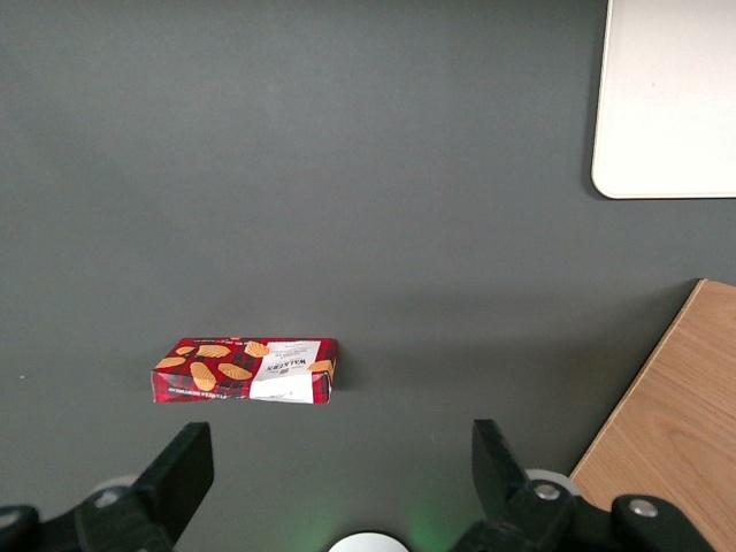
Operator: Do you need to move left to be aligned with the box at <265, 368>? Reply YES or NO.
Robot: YES
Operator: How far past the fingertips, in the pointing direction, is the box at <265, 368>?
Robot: 37.9 cm
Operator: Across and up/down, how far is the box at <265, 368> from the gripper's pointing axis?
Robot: left 11.9 cm and down 12.0 cm
